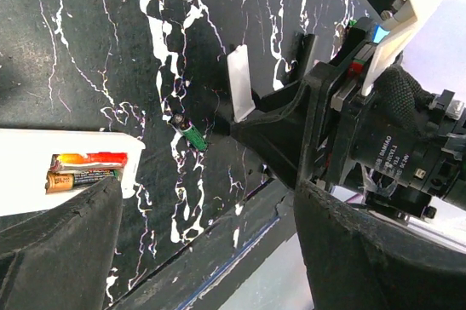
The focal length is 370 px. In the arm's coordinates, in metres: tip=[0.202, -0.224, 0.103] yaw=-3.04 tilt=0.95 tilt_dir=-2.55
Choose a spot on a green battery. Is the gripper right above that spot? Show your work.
Green battery: pixel (182, 124)
Going straight down, the gripper lands at: (78, 122)
Gap right in the picture ≈ 0.072 m
Gap up in the picture ≈ -0.025 m
Picture right, in the arm's axes = (cos(yaw), sin(yaw)) = (cos(-3.04), sin(-3.04)) = (-0.995, -0.101)
Picture up, in the arm's axes = (-sin(yaw), cos(yaw)) = (0.101, -0.995)
Move = gap right × picture right + gap up × picture up = 0.072 × (-0.995, -0.101) + (-0.025) × (0.101, -0.995) = (-0.074, 0.018) m
Goal = tip + move = (0.202, -0.224) + (-0.074, 0.018) = (0.128, -0.206) m
Distance to move = √((-0.074)² + 0.018²) = 0.076 m
Lined up (within 0.02 m)? 0.076 ≥ 0.02, so no
